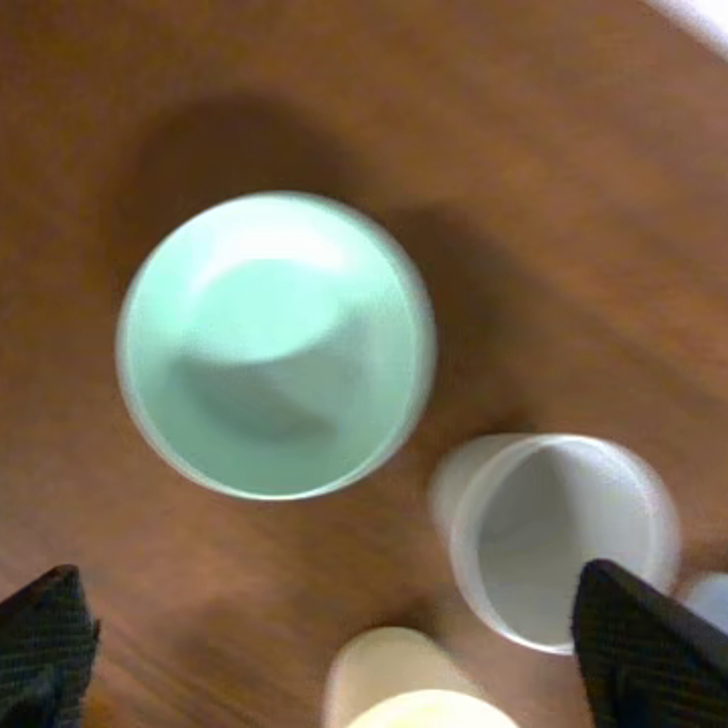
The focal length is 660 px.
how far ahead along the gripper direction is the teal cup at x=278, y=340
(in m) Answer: 0.203 metres.
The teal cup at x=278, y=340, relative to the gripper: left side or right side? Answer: Left.
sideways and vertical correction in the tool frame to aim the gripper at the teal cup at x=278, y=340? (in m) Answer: Left 0.028 metres and down 0.049 metres.
